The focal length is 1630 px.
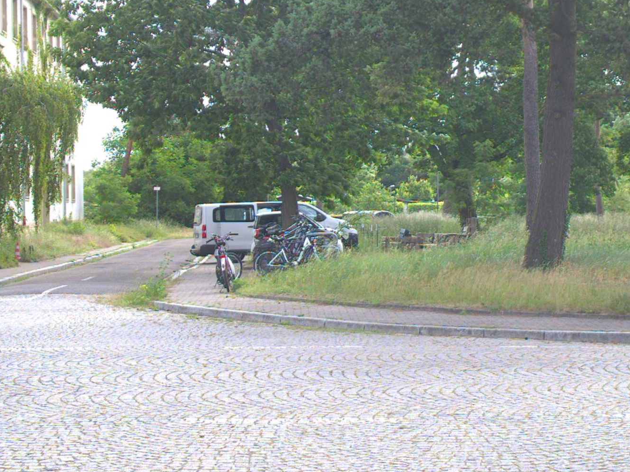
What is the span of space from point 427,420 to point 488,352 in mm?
5098

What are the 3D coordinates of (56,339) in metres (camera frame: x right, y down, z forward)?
(-3.05, 1.22, 19.28)

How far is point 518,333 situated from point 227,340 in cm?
367

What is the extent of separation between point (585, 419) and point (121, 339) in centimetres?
861

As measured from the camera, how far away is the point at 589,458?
9.85m

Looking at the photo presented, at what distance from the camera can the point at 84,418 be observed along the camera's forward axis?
466 inches

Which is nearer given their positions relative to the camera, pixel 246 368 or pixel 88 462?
pixel 88 462

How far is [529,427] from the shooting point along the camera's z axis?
1129 cm

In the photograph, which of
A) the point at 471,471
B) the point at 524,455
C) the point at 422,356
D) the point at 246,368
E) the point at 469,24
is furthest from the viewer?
the point at 469,24

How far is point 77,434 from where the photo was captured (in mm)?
11006

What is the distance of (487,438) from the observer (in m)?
10.8

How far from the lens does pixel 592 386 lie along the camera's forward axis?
13.5 m

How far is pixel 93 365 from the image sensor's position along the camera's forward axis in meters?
15.6

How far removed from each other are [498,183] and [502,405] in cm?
4961

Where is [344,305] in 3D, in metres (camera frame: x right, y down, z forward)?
(0.44, 1.04, 24.46)

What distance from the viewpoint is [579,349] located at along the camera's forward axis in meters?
17.3

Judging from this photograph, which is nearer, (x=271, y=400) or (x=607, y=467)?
(x=607, y=467)

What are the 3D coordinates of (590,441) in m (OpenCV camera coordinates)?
(1.77, 1.32, 10.50)

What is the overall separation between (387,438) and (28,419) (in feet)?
8.80

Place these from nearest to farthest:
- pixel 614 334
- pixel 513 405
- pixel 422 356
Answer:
pixel 513 405 < pixel 422 356 < pixel 614 334

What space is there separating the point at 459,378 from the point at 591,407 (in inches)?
80.5

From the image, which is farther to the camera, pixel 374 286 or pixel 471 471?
pixel 374 286

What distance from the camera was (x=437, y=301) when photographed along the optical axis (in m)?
23.4
